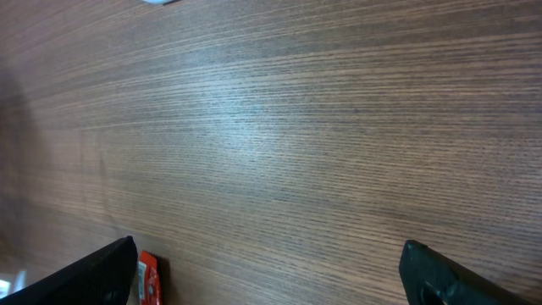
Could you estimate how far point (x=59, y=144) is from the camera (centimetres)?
33.0
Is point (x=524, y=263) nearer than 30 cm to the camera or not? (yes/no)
Yes.
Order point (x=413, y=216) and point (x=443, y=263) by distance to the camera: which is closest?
point (x=443, y=263)
